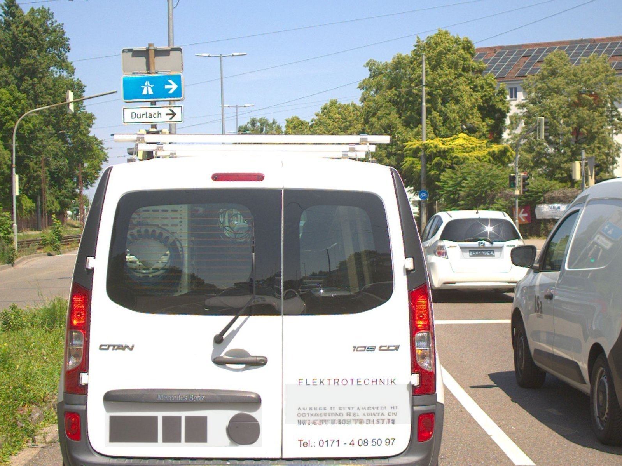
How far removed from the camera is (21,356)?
1129 cm

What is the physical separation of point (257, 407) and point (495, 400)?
18.4 ft

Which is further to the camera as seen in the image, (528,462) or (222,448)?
(528,462)

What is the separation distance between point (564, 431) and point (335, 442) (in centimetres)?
418

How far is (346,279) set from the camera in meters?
6.28

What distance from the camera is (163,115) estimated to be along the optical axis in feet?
85.7

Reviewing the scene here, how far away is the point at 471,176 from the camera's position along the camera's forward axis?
71296 millimetres

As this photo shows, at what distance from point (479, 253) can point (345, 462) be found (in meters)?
15.4

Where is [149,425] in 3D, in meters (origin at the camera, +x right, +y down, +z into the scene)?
(-0.67, 0.80, 5.55)

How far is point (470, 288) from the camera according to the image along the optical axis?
21.0 m

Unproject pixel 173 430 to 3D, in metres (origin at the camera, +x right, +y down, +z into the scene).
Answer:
(-0.58, 0.83, 5.63)

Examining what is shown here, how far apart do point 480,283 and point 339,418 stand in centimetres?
1560

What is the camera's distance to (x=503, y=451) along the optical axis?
8499mm

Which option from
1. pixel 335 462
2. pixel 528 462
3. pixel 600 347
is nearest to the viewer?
pixel 335 462

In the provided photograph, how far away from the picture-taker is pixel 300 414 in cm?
562

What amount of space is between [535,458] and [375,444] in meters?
2.94

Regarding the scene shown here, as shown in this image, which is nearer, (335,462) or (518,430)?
(335,462)

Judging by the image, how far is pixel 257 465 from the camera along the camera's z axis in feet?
18.3

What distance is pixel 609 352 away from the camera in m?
8.69

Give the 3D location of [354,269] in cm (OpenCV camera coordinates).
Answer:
(20, 17, 606)

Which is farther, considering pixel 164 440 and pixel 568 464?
pixel 568 464

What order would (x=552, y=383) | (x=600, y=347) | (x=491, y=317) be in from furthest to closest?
(x=491, y=317), (x=552, y=383), (x=600, y=347)

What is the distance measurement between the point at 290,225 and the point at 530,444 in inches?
151
